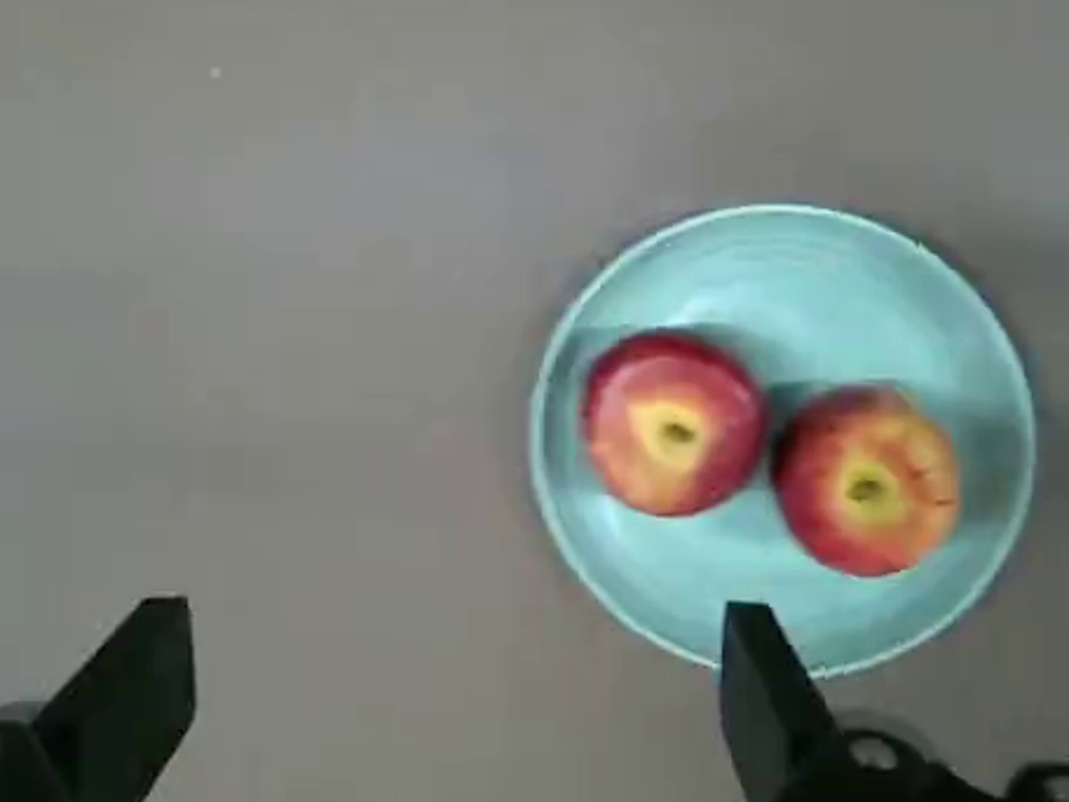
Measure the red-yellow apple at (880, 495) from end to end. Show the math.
True size ≈ 6.7 cm
Opposite edges: (798, 413), (934, 549)
Size in pixels = √((934 − 798)² + (549 − 413)²) = 192 px
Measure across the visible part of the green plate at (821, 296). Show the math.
True size ≈ 20.1 cm
Opposite edges: (530, 440), (1032, 440)
Size in pixels = 1032 − 530 = 502 px
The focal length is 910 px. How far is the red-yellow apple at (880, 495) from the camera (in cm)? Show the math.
Distance = focal length × true size ÷ size in pixels = 910 × 6.7 ÷ 192 = 31.8 cm
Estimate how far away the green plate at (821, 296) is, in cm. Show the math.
Distance = focal length × true size ÷ size in pixels = 910 × 20.1 ÷ 502 = 36.4 cm
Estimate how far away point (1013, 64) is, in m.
0.362
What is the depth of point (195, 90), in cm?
44.7
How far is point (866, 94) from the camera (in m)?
0.376
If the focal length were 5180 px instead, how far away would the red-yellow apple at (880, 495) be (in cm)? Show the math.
Distance = focal length × true size ÷ size in pixels = 5180 × 6.7 ÷ 192 = 180.8 cm
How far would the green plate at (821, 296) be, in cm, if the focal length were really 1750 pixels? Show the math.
Distance = focal length × true size ÷ size in pixels = 1750 × 20.1 ÷ 502 = 70.1 cm
